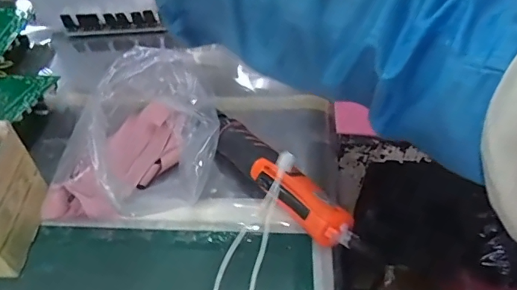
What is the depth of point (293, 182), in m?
0.445
